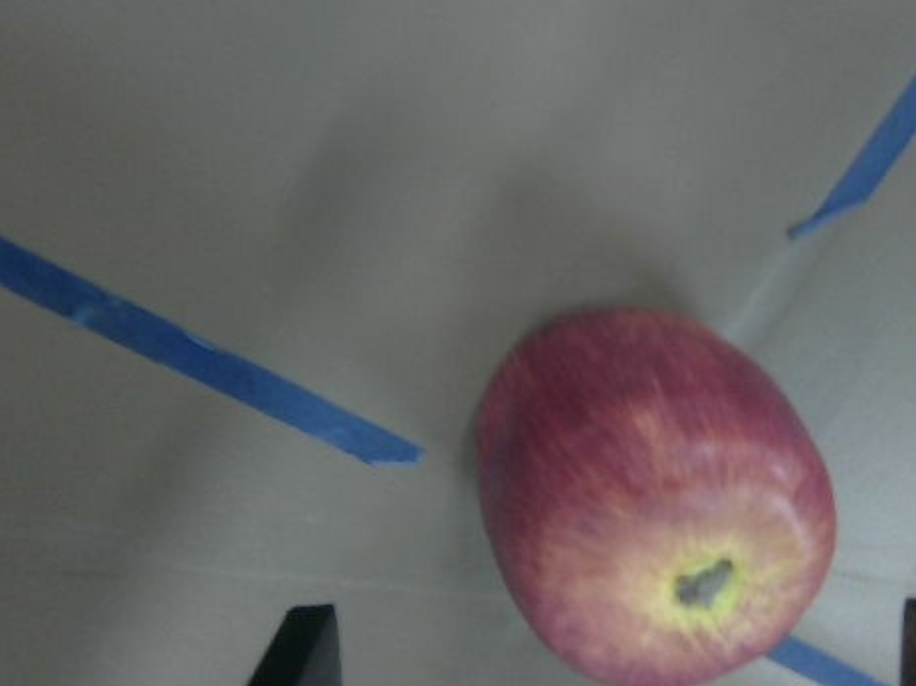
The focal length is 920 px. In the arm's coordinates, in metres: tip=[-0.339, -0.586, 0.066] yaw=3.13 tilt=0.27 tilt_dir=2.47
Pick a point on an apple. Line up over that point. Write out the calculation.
Apple: at (659, 506)
Going straight down, the gripper lands at: (572, 531)
Offset right in the picture ≈ 0.017 m
Offset up in the picture ≈ 0.005 m
Picture right, in the arm's axes = (cos(yaw), sin(yaw)) = (cos(3.13), sin(3.13)) = (-1.000, 0.012)
Picture up, in the arm's axes = (-sin(yaw), cos(yaw)) = (-0.012, -1.000)
Move = offset right × picture right + offset up × picture up = 0.017 × (-1.000, 0.012) + 0.005 × (-0.012, -1.000) = (-0.017, -0.005) m
Goal = tip + move = (-0.339, -0.586) + (-0.017, -0.005) = (-0.356, -0.591) m
Distance to move = √((-0.017)² + (-0.005)²) = 0.018 m
Lined up before moving (within 0.02 m)? 0.018 < 0.02, so yes
